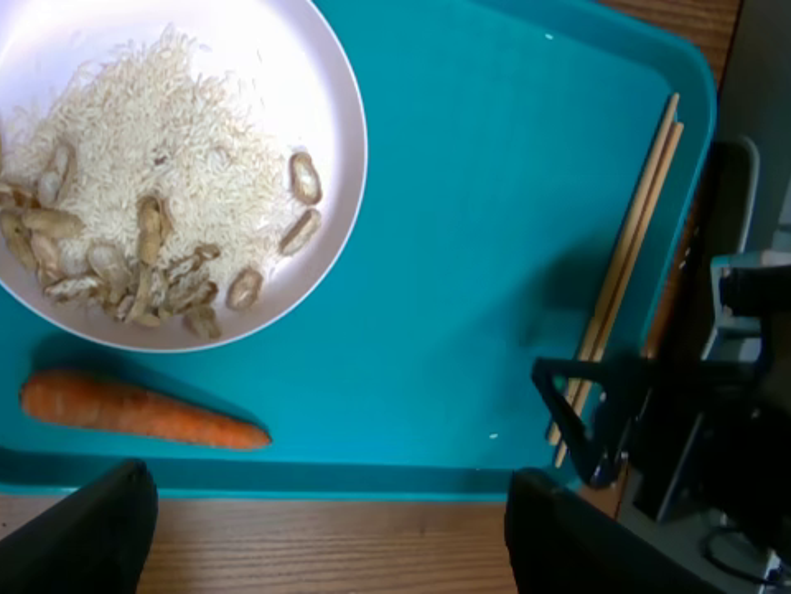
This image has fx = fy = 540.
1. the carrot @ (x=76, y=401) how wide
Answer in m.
0.022 m.
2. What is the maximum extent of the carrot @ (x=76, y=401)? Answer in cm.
11.3 cm.
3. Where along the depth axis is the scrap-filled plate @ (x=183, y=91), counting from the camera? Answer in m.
0.245 m.
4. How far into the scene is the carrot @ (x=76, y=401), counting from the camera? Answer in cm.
24.8 cm.
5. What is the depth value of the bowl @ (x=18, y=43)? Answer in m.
0.222 m.
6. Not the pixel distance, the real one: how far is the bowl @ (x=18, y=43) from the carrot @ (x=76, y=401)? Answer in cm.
15.7 cm.
